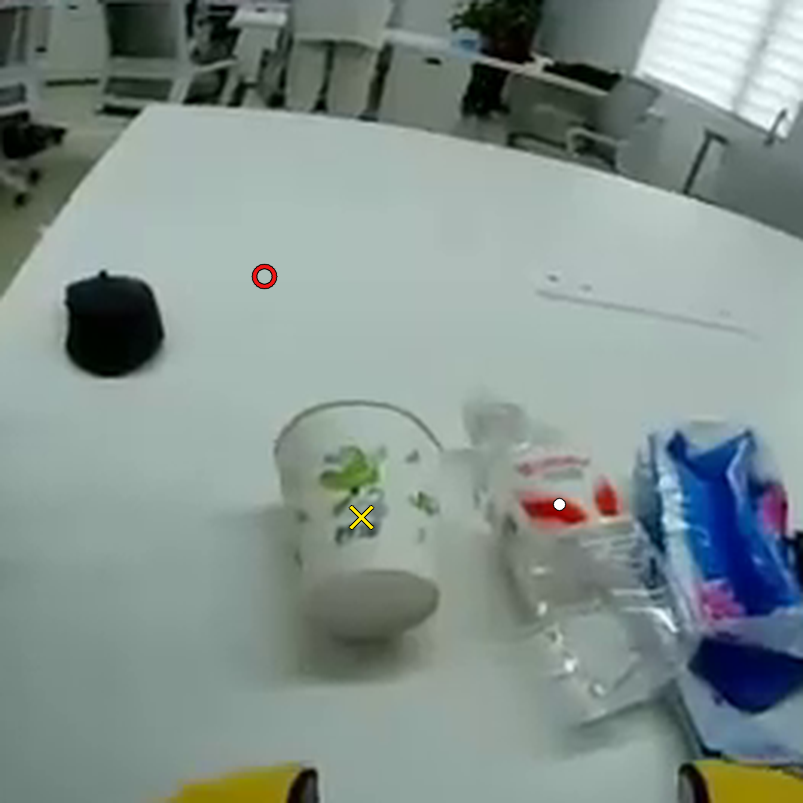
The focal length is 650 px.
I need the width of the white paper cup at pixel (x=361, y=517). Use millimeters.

56

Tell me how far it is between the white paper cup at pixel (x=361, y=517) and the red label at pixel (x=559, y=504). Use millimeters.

89

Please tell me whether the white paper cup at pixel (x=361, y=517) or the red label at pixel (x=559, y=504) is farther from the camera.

red label

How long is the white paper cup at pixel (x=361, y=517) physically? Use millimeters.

98

